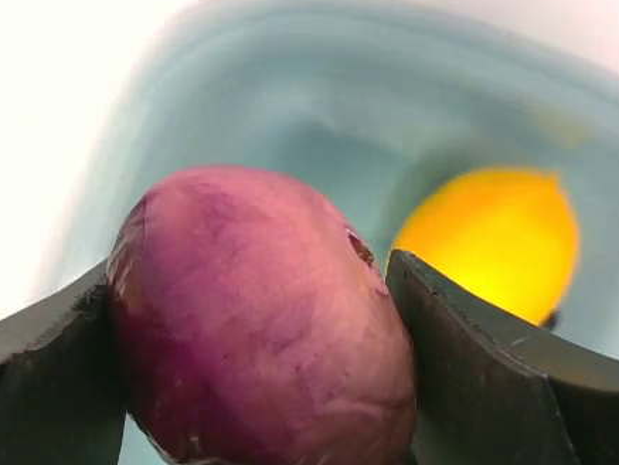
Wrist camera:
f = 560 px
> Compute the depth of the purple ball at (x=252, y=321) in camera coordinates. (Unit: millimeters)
Somewhere near 97 mm.
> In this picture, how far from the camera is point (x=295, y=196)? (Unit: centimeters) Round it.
Depth: 11 cm.
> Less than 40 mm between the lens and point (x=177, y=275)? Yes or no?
no
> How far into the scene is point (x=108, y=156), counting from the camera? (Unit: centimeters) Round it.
27 cm or so.
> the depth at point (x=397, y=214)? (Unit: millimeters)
Depth: 278 mm.
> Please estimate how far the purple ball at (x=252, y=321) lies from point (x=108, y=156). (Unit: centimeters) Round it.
That's roughly 20 cm.
